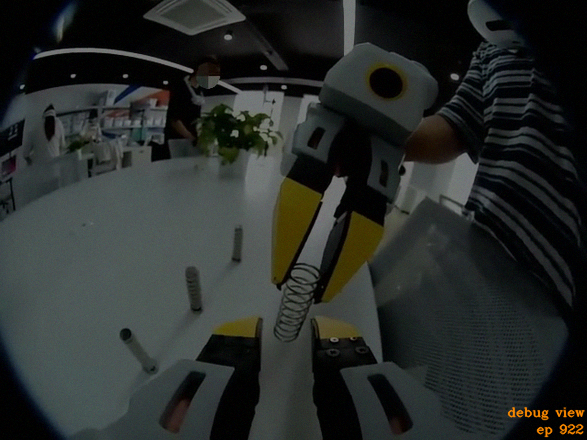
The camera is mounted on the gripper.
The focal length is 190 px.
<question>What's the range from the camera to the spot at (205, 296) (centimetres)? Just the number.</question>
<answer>20.9</answer>
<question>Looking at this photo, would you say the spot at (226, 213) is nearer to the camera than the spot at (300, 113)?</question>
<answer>Yes</answer>
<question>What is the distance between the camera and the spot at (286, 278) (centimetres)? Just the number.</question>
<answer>8.2</answer>
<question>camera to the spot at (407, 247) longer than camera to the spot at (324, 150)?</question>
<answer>Yes</answer>
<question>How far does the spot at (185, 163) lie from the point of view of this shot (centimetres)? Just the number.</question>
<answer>99.7</answer>
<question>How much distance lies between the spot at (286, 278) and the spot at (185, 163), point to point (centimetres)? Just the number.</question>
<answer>118.3</answer>
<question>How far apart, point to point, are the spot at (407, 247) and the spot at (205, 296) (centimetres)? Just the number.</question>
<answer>32.2</answer>
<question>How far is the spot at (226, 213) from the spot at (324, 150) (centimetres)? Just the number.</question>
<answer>37.4</answer>
